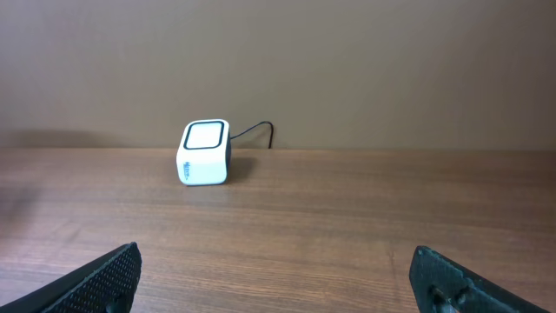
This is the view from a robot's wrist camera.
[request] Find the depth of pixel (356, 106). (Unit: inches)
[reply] 22.6 inches
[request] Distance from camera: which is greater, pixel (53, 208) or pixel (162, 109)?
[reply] pixel (162, 109)
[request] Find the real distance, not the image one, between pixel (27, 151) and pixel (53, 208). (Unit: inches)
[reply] 15.2 inches
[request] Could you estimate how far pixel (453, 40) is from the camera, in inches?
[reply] 19.3 inches
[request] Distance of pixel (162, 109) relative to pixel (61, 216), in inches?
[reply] 11.8 inches
